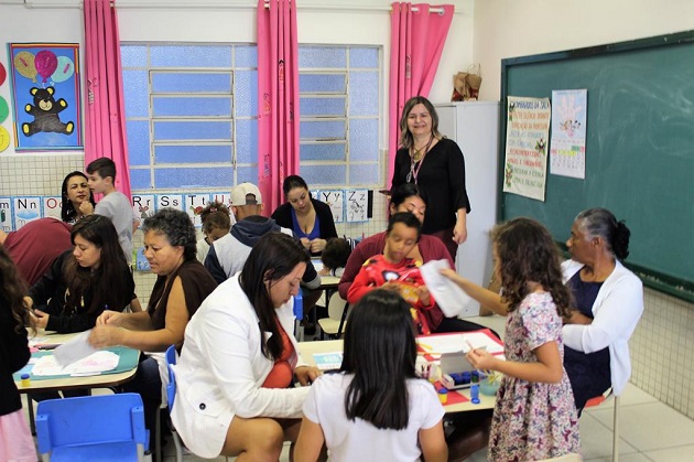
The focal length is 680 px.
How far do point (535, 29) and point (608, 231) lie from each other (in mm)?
3103

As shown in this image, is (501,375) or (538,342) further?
(501,375)

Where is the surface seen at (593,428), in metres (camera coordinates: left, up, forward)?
(-1.46, -1.17, 4.03)

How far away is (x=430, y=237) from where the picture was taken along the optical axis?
382cm

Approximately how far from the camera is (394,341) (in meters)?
1.94

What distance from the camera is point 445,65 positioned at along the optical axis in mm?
6727

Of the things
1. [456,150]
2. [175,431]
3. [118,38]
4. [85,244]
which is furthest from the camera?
[118,38]

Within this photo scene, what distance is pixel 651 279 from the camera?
4.30m

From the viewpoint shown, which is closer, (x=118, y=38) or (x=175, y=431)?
(x=175, y=431)

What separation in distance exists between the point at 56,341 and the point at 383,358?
6.71 ft

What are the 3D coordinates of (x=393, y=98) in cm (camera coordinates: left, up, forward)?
(-45, 127, 650)

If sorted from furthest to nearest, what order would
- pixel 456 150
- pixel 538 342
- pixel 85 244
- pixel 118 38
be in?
pixel 118 38 → pixel 456 150 → pixel 85 244 → pixel 538 342

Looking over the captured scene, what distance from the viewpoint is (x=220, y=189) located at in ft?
21.4

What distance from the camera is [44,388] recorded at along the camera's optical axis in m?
2.75

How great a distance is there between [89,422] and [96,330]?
42 cm

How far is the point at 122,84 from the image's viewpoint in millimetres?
6129

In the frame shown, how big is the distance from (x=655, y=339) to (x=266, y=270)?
3.03m

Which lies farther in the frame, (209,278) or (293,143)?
(293,143)

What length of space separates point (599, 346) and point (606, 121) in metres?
2.27

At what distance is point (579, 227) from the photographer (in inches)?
122

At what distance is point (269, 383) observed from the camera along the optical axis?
2.71 metres

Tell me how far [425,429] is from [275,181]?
14.9 ft

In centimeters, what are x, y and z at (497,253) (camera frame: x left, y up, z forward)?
(-55, -8, 246)
